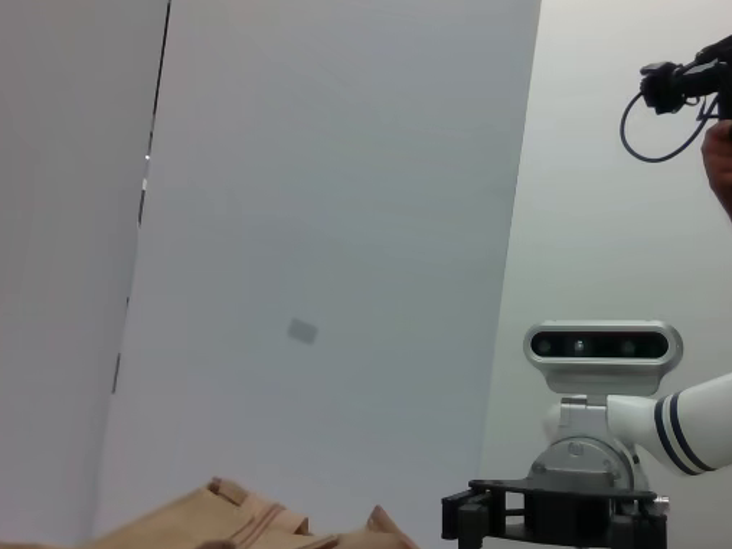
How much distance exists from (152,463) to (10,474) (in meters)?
0.15

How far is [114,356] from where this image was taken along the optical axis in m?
0.93

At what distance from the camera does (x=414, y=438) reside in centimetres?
89.0

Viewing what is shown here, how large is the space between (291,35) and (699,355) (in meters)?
1.07

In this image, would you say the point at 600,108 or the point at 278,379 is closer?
the point at 278,379

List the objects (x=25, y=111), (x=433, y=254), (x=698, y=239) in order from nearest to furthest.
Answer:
(x=25, y=111) → (x=433, y=254) → (x=698, y=239)

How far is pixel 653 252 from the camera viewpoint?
1.68m

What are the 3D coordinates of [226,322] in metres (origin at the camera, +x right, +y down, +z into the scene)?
(-0.147, 0.050, 0.924)

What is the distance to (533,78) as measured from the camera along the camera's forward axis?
175.1 centimetres

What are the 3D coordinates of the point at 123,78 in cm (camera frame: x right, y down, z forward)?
(-25.1, -20.3, 91.4)

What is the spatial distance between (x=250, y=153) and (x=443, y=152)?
20.6 cm

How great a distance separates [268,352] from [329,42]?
1.102 ft

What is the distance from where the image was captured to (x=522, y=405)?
168.8 centimetres

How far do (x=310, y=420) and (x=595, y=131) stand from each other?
1.05 meters

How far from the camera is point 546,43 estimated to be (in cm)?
175.2

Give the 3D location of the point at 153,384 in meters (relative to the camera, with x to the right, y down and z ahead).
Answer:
(-0.224, 0.116, 0.925)

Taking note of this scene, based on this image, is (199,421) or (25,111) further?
(199,421)

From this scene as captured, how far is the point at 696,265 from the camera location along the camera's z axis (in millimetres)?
1660

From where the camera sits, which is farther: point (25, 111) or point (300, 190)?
point (300, 190)

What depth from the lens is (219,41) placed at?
0.96 m

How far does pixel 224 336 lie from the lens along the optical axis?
3.026ft

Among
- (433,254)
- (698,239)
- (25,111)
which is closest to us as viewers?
(25,111)

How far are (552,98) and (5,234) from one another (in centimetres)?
122.7
